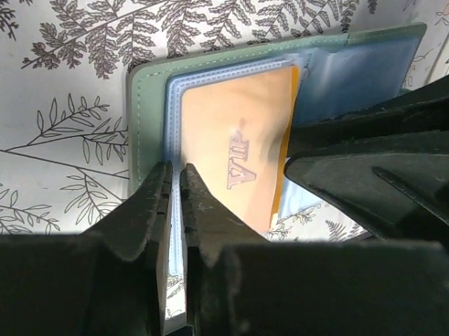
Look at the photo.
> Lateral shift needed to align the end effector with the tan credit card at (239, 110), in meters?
Right 0.025 m
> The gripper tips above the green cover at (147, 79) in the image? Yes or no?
No
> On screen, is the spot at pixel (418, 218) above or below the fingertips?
Below
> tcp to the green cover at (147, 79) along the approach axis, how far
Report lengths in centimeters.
1.2 cm
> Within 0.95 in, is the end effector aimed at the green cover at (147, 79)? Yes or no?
No
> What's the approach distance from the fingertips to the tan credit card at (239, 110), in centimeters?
2.1 cm
